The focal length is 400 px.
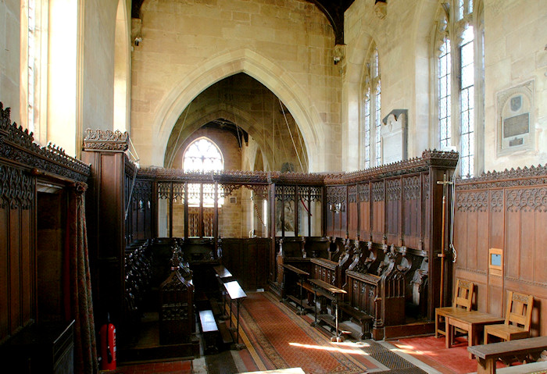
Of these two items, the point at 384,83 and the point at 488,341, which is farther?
the point at 384,83

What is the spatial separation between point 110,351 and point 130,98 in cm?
710

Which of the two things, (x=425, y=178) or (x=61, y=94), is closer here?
(x=61, y=94)

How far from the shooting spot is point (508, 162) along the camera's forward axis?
5.54 m

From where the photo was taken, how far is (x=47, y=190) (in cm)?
357

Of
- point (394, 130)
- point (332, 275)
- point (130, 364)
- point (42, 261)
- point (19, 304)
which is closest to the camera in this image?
point (19, 304)

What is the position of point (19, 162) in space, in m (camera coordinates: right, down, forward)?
(-1.74, -0.17, 2.72)

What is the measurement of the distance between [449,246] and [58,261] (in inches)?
198

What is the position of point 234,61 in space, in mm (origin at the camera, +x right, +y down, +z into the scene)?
(-1064, -3391, 10695)

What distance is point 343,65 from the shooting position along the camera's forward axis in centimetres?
1116

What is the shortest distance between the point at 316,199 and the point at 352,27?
483 cm

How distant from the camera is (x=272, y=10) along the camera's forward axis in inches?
428

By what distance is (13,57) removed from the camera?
3400 millimetres

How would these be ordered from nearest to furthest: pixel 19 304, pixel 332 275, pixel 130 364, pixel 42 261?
pixel 19 304
pixel 42 261
pixel 130 364
pixel 332 275

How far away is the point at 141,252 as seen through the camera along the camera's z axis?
647 cm

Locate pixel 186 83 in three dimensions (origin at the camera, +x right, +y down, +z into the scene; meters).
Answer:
(-2.25, -2.67, 10.26)

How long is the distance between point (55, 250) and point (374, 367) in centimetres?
365

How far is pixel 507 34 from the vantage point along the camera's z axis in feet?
18.5

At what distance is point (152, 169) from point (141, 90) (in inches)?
105

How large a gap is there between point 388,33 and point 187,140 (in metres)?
13.7

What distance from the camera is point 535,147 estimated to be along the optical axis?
16.9ft

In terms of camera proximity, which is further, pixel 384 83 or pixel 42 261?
pixel 384 83

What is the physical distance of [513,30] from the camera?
5.55 meters
